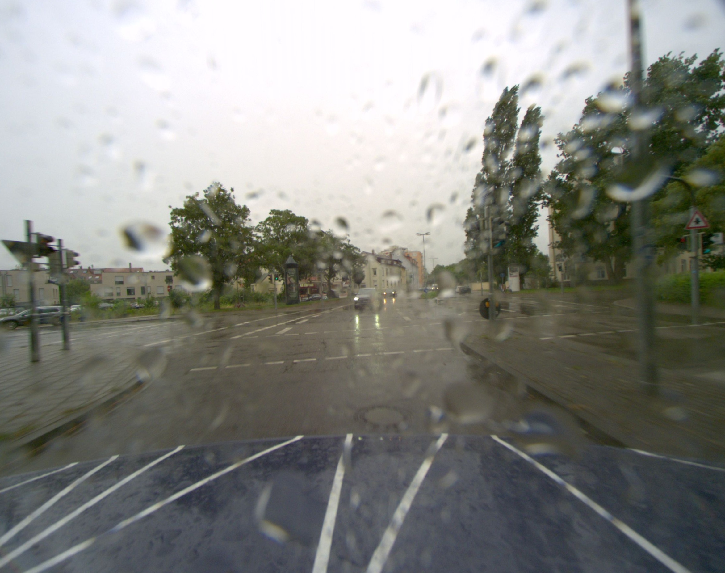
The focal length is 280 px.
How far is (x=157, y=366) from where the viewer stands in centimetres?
663

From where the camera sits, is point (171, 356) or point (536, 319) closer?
point (171, 356)

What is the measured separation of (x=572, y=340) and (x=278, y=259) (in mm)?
26296

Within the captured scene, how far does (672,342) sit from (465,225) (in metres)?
46.6

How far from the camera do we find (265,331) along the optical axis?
1163 cm

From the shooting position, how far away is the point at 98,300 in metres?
40.8

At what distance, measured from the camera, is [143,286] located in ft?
242

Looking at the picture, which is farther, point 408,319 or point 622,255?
point 622,255

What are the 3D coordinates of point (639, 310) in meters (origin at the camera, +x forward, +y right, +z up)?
(3.60, 3.38, -0.30)

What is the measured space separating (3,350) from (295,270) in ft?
68.4

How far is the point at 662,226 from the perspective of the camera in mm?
20310

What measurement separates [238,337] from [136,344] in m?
3.67

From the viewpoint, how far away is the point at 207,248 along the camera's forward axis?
25105 mm

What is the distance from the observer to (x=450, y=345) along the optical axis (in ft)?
26.2

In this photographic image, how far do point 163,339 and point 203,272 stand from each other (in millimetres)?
17487

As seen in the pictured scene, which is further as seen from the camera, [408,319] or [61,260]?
[408,319]

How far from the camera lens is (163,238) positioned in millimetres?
25121

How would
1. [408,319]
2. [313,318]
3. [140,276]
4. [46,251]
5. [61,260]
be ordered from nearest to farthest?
[46,251], [61,260], [408,319], [313,318], [140,276]

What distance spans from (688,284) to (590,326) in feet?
27.9

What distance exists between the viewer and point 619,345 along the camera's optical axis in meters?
7.05

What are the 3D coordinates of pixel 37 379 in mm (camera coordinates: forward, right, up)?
(5441, -6710, -1909)

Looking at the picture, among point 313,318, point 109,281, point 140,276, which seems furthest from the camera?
point 140,276

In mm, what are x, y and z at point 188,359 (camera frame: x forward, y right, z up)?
(7155, -4616, -1918)
